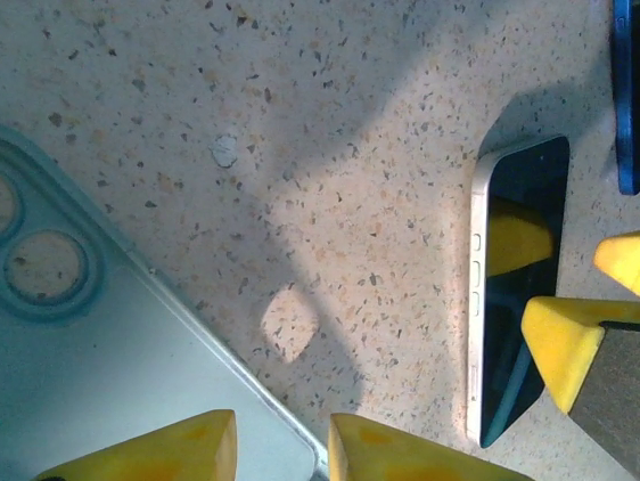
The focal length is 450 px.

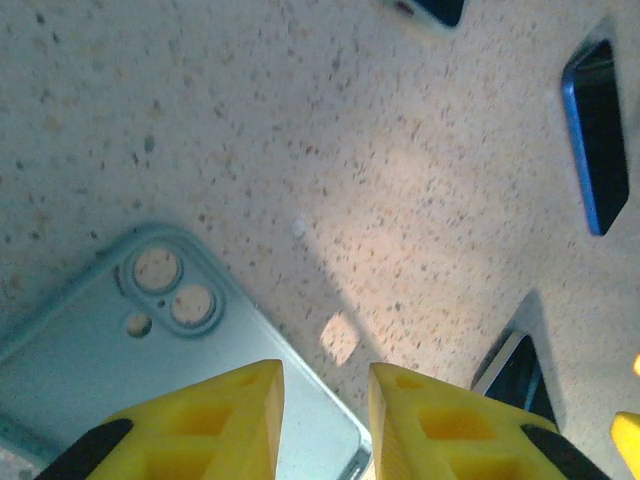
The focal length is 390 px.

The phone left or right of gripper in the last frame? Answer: Right.
